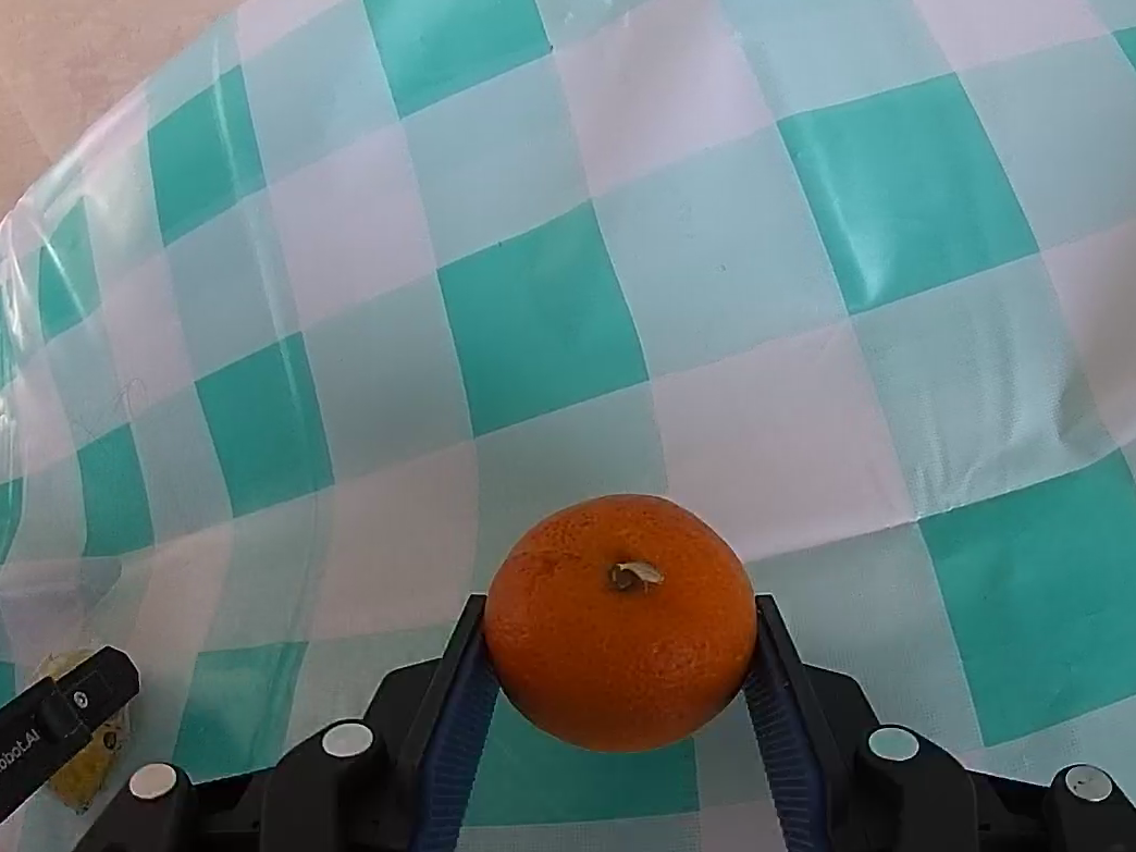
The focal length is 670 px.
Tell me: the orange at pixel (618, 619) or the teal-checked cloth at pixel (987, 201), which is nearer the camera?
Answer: orange
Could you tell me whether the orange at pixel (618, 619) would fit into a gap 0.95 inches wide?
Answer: No
